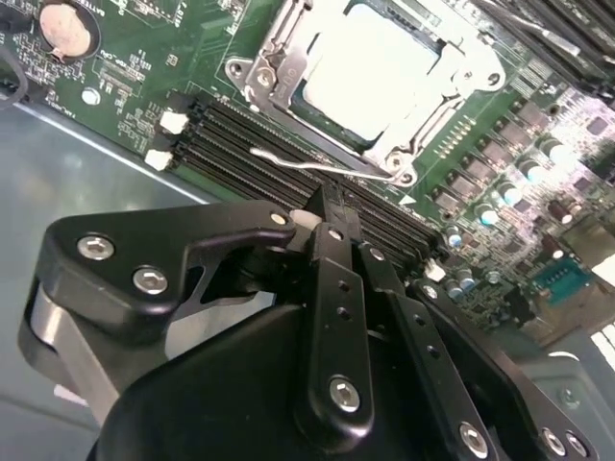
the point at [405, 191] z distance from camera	192 mm.
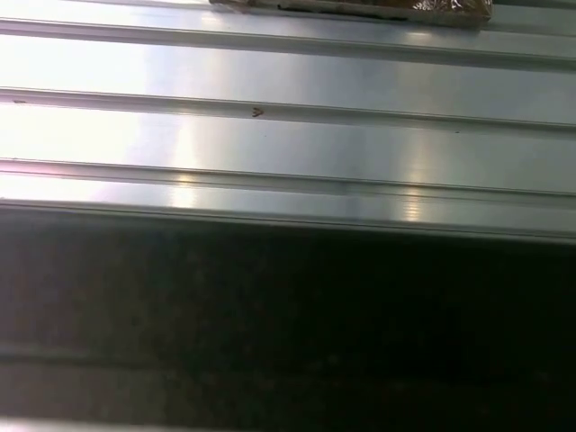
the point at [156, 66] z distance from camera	201 mm.
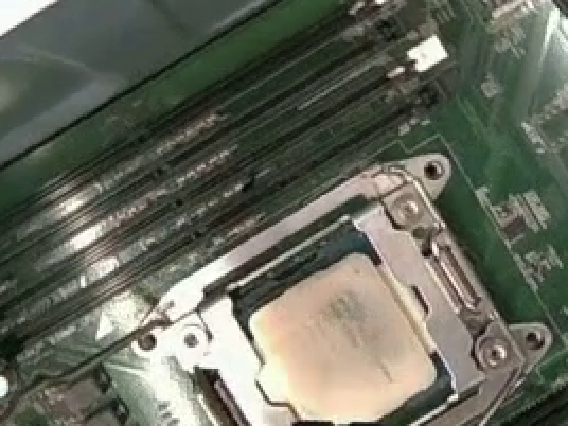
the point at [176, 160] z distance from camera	235 mm.
